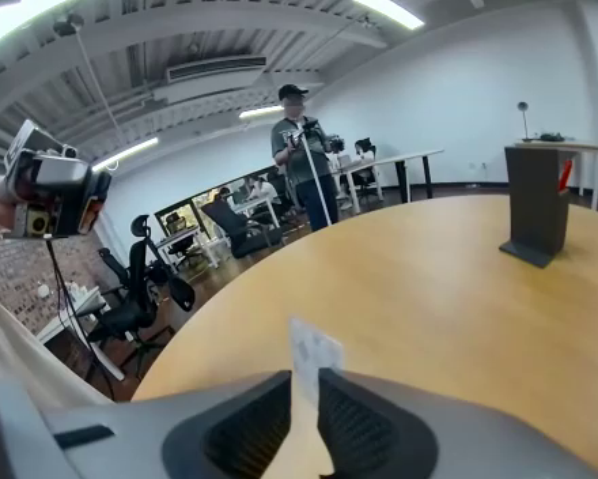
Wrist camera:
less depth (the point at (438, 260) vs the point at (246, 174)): point at (438, 260)
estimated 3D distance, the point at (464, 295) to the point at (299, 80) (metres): 4.96
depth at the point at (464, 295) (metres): 0.21
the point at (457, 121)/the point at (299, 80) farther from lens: point at (299, 80)
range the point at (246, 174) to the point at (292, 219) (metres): 1.78
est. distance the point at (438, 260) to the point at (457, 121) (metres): 3.73
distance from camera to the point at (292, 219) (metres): 4.64
